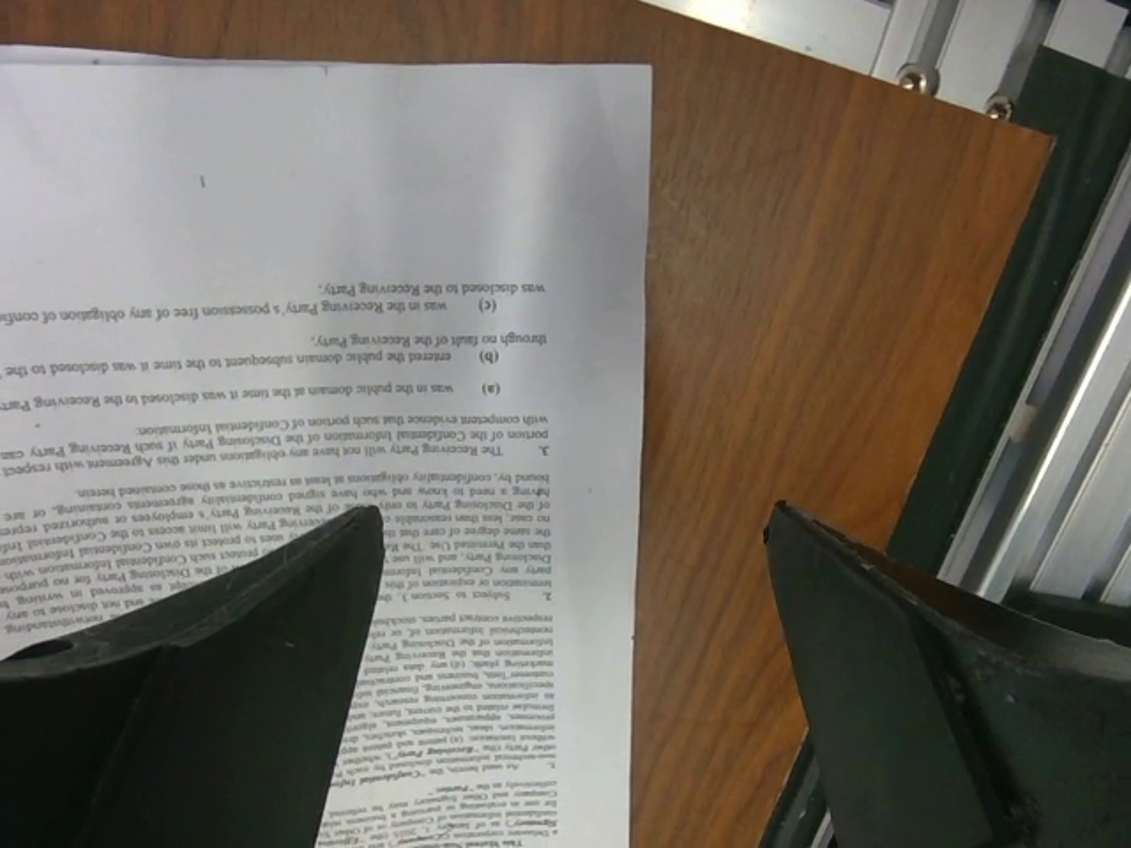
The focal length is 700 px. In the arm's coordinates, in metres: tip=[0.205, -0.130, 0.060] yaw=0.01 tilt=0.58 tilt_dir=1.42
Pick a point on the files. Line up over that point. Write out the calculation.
Files: at (352, 265)
Going straight down, the gripper lands at: (556, 446)
Gap right in the image ≈ -0.050 m
Gap up in the image ≈ 0.051 m
Image right, in the arm's axes = (cos(yaw), sin(yaw)) = (cos(0.01), sin(0.01)) = (1.000, 0.010)
Image up, in the arm's axes = (-sin(yaw), cos(yaw)) = (-0.010, 1.000)
Move = gap right * image right + gap up * image up = -0.050 * (1.000, 0.010) + 0.051 * (-0.010, 1.000) = (-0.051, 0.050) m
New position = tip + move = (0.205, -0.130) + (-0.051, 0.050) = (0.154, -0.080) m
Distance to move = sqrt((-0.051)^2 + 0.050^2) = 0.071 m
Lined up to begin with (within 0.02 m)? 0.071 >= 0.02, so no
